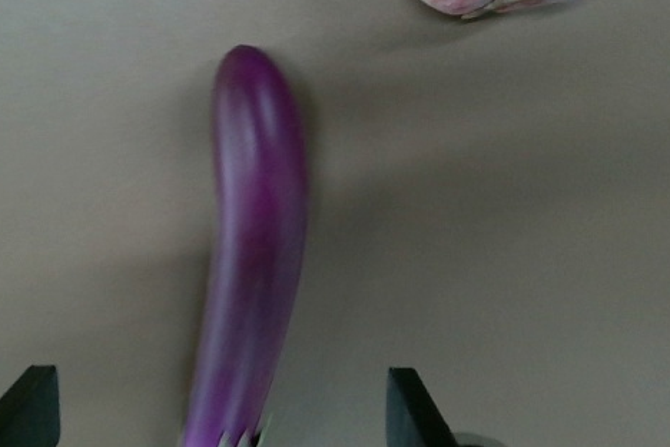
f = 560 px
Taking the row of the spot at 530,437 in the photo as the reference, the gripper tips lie above it.
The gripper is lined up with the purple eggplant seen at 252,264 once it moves 7 millimeters to the right and 15 millimeters up.
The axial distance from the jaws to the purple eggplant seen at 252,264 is 76 millimeters.
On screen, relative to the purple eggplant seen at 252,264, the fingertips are lower.
